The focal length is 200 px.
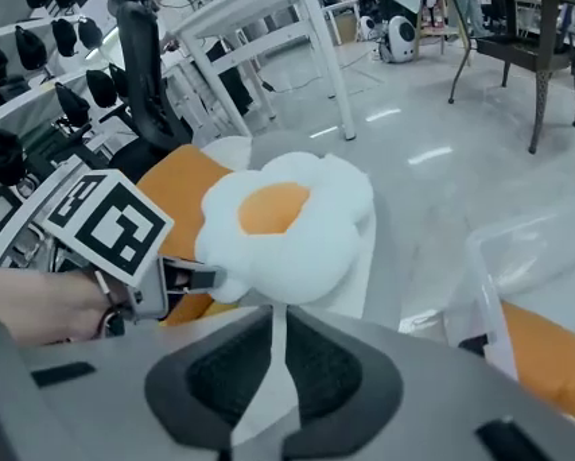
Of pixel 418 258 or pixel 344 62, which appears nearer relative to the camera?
pixel 418 258

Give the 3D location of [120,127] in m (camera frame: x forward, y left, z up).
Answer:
(0.939, 1.035, 0.615)

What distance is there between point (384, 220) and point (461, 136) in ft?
2.576

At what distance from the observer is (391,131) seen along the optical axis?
0.899m

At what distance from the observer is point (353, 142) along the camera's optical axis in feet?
3.126

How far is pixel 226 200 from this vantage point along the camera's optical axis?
0.372 meters

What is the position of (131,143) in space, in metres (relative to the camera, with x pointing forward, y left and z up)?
(0.962, 0.936, 0.501)

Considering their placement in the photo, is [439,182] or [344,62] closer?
[439,182]

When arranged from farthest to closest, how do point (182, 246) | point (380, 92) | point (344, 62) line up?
point (344, 62), point (380, 92), point (182, 246)

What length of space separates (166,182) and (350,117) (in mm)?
860

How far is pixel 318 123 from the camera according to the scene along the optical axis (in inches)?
47.60

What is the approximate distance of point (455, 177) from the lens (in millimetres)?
618

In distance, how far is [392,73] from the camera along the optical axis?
1.335 metres

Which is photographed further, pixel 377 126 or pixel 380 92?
pixel 380 92

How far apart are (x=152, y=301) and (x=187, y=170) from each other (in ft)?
1.652

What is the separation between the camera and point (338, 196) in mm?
316

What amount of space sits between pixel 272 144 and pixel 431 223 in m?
0.552

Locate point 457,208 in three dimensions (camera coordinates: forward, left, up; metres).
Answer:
(0.559, -0.557, 0.060)

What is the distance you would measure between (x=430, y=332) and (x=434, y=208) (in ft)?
1.279

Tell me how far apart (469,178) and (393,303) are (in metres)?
0.637

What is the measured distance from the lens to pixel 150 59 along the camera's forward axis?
64.3 centimetres

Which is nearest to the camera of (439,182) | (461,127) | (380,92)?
(439,182)

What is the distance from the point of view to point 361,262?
319 mm
